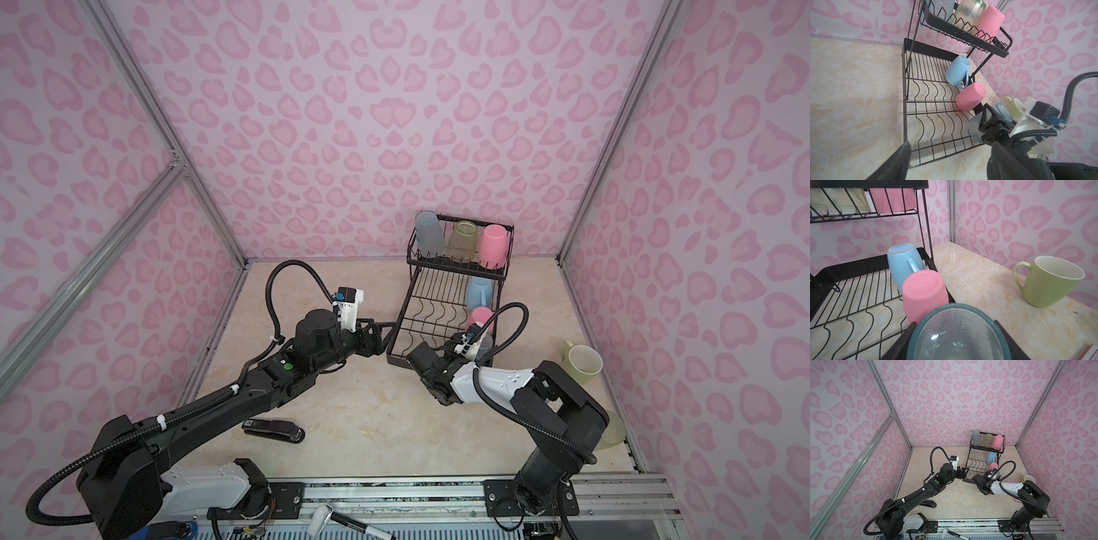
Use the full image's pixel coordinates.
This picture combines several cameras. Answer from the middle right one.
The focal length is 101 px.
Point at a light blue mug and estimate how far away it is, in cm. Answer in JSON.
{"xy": [903, 264], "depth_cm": 21.5}
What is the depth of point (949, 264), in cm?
41.5
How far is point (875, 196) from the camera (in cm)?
15.9
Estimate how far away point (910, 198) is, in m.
0.176
